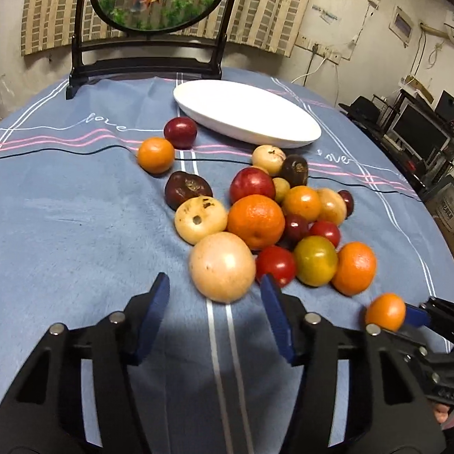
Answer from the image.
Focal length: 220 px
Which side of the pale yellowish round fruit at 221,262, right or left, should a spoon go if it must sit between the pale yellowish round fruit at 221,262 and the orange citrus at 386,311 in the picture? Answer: Right
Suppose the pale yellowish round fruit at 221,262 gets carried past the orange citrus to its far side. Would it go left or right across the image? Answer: Right
